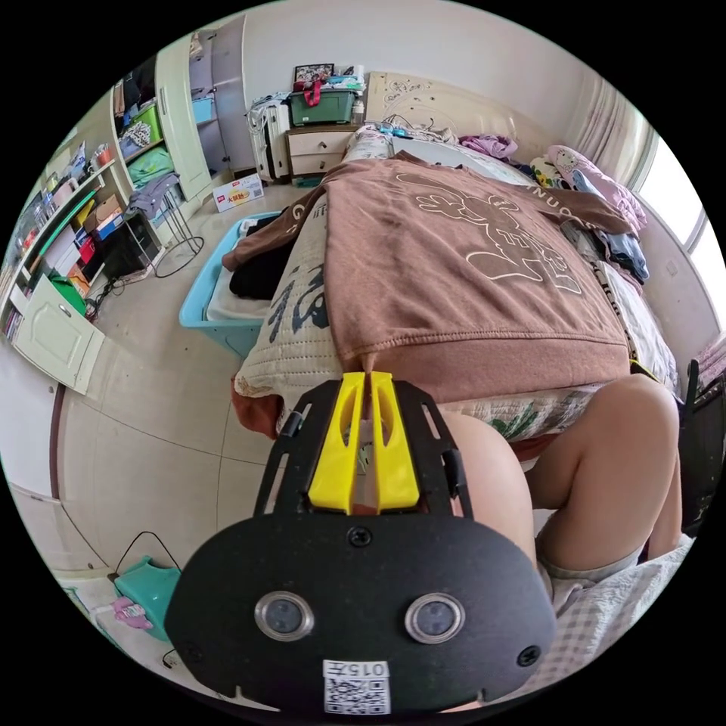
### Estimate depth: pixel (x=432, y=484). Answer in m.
Looks like 0.063 m.

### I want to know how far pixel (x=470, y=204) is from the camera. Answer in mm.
Somewhere near 378 mm.

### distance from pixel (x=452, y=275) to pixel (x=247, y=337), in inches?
The distance is about 21.5 in.

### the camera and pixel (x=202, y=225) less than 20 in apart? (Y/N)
N.

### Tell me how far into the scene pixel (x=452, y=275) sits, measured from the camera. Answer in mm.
Somewhere near 236 mm.

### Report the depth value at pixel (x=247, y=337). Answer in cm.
Roughly 55.0 cm.

